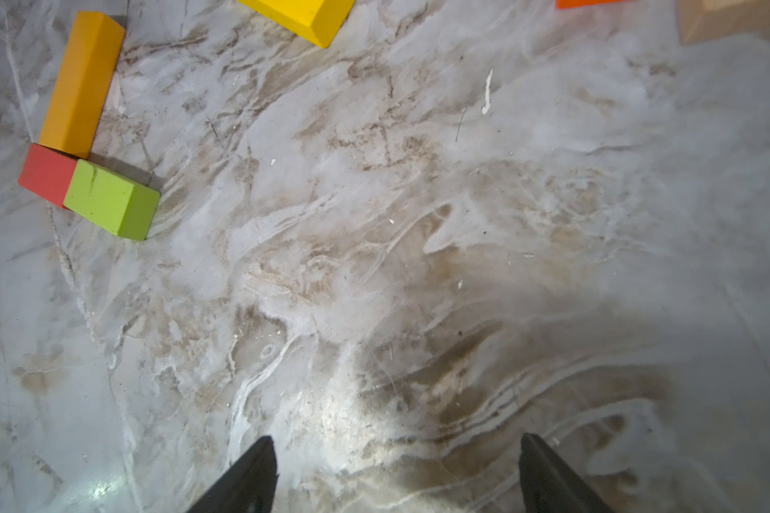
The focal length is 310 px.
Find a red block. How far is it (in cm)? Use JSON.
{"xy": [47, 174], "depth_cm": 20.6}
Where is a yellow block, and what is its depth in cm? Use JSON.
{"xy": [96, 33], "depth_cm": 20.5}
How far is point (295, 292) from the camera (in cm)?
15.1
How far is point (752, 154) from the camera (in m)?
0.101
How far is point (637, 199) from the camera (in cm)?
11.0
